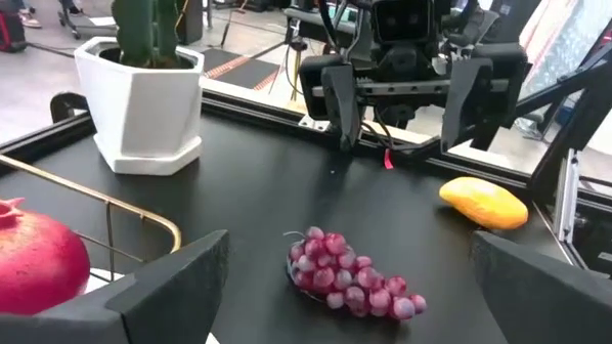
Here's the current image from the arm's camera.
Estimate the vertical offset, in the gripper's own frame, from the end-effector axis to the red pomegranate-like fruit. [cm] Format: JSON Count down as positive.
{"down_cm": 3.6}
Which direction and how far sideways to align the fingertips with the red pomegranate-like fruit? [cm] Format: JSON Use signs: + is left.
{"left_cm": 15.3}
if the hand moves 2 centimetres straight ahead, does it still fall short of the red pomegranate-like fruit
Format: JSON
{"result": true}
